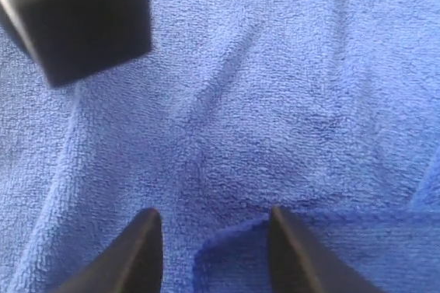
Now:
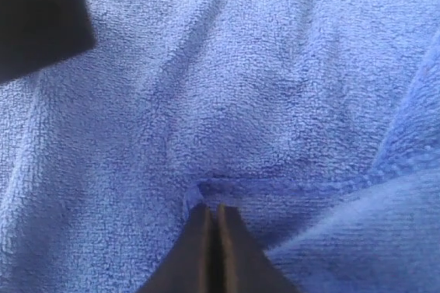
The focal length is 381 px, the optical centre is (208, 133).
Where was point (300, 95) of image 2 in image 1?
[333, 130]
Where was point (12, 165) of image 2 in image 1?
[46, 183]
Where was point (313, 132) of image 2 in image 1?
[347, 167]
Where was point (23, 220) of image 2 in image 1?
[58, 239]
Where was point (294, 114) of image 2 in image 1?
[328, 150]
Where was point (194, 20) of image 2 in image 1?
[228, 51]
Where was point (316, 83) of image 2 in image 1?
[349, 119]
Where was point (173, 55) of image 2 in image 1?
[207, 85]
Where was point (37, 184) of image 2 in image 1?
[73, 204]
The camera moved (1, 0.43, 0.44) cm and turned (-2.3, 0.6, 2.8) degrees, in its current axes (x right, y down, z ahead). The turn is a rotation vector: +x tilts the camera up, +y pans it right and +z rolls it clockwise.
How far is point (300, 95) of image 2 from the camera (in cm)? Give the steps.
In image 1: (333, 130)
Lens distortion: small
Without the rotation = (333, 130) rotated by (2.3, -0.6, -2.8) degrees = (328, 109)
Disparity in x = 328 - 300 = 28 px
Pixels from centre = 328 - 208 = 120 px
Depth = (focal length × move right - pixels from centre × move ahead) / disparity = (381 × 1 - 120 × 0.44) / 28 = (381 - 52.8) / 28 = 328.2 / 28 = 11.7 cm
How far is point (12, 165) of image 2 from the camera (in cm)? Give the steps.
In image 1: (46, 183)
Lens distortion: small
Without the rotation = (46, 183) rotated by (2.3, -0.6, -2.8) degrees = (44, 176)
Disparity in x = 44 - 12 = 32 px
Pixels from centre = 44 - 208 = -164 px
Depth = (focal length × move right - pixels from centre × move ahead) / disparity = (381 × 1 - (-164) × 0.44) / 32 = (381 - (-72.16)) / 32 = 453.16 / 32 = 14.2 cm
